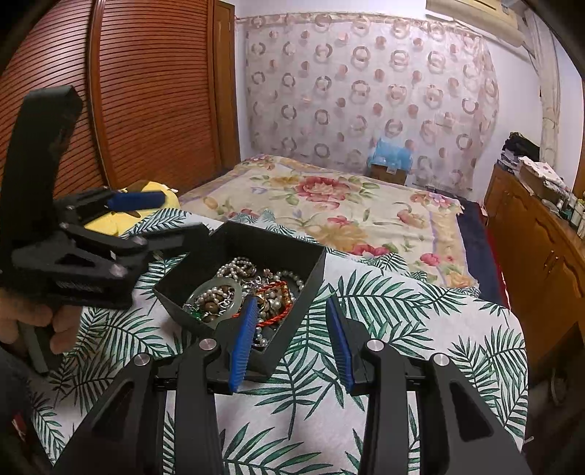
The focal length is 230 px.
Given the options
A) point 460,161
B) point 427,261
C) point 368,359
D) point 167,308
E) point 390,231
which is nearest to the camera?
point 368,359

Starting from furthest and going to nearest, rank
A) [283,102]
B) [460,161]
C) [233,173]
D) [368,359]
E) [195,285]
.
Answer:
[283,102], [460,161], [233,173], [195,285], [368,359]

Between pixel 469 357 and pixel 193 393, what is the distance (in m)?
0.257

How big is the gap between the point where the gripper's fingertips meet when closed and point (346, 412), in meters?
0.112

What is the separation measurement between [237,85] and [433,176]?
2.021 metres

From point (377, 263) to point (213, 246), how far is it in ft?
1.657

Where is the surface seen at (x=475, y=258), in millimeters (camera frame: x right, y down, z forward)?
(739, 49, 680)

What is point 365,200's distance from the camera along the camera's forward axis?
1032 mm

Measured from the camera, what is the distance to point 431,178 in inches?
63.88

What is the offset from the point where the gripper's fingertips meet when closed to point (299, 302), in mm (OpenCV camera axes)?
(5, 10, 56)

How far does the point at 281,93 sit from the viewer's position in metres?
1.729

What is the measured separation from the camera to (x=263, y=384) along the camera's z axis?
6.67 inches

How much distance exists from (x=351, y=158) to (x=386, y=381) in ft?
6.815

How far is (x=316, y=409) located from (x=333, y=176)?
122.7 cm

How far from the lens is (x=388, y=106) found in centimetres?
148.0

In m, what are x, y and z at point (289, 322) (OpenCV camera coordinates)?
(-0.002, 0.061, 0.175)

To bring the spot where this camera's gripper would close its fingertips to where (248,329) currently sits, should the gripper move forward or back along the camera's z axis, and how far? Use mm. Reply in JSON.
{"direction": "back", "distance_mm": 33}

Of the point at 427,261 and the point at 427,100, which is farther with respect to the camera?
the point at 427,100

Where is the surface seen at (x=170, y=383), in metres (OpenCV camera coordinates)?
(-0.043, 0.049, 0.061)

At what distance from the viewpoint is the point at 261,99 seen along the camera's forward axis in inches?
72.07

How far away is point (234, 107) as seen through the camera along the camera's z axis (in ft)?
6.106

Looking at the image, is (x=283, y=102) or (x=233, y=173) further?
(x=283, y=102)

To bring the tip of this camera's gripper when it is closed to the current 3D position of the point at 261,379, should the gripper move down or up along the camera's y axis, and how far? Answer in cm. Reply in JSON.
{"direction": "down", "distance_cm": 8.1}

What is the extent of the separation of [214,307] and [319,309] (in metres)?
0.111

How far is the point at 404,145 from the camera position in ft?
5.318

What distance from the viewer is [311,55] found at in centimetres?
141.1

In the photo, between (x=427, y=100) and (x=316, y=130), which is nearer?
(x=427, y=100)
